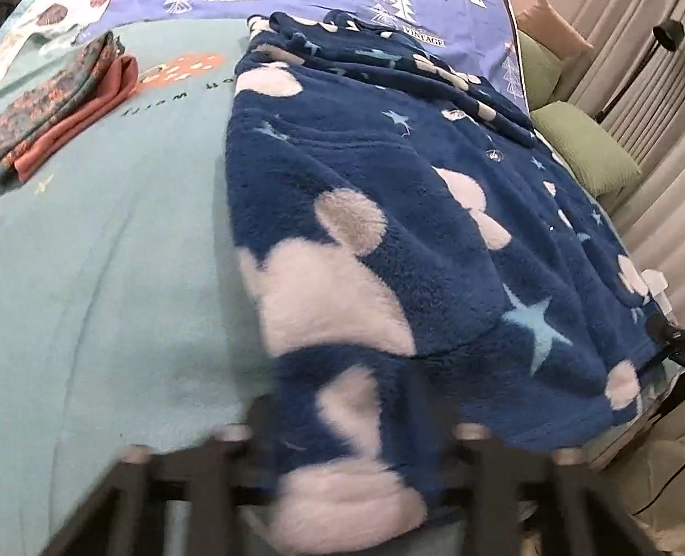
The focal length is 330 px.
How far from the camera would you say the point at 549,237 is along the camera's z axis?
0.591 ft

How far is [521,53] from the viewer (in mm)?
1014

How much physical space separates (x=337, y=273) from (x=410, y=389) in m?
0.043

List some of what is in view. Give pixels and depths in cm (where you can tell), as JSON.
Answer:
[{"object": "dark blue fleece garment", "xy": [409, 228]}, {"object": "teal bed cover", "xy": [84, 248], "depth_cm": 12.9}]

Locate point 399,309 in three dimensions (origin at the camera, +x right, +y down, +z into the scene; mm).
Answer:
(19, 11, 113)

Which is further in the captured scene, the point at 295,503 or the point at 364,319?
the point at 364,319

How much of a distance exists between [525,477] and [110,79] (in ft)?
1.363

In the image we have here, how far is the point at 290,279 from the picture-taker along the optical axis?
101 mm

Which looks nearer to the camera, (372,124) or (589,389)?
(589,389)

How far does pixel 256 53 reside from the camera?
0.246 meters

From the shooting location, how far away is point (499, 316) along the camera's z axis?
128 mm

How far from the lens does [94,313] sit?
0.109 metres

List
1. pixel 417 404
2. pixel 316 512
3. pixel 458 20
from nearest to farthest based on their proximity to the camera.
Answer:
1. pixel 316 512
2. pixel 417 404
3. pixel 458 20

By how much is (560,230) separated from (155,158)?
299 mm

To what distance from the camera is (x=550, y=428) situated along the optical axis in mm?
117

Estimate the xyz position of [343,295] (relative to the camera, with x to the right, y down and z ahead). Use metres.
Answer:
(0.000, 0.006, 0.104)

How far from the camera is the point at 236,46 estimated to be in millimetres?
328

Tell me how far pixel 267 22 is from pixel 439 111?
0.239 metres
